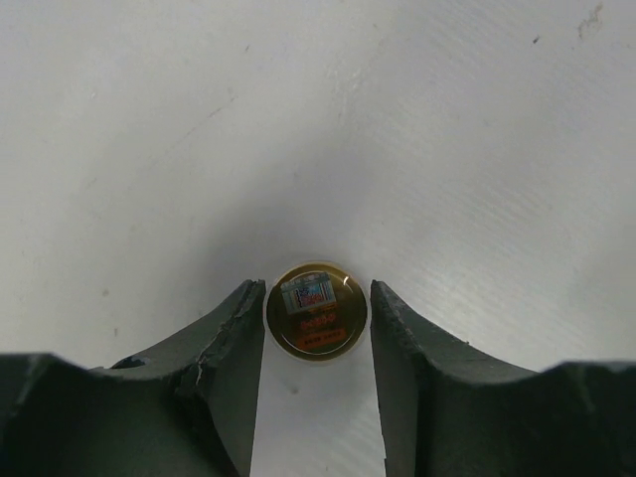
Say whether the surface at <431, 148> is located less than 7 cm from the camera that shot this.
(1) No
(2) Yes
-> (1) No
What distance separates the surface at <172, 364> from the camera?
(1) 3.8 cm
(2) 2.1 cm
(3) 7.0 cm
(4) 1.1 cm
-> (3) 7.0 cm
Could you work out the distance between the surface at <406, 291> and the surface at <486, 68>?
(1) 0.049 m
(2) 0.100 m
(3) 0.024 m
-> (2) 0.100 m
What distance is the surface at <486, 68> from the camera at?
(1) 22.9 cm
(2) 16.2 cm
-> (2) 16.2 cm
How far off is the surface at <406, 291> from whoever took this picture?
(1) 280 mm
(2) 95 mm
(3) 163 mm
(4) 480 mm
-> (3) 163 mm
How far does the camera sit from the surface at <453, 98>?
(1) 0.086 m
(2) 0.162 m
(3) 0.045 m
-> (2) 0.162 m
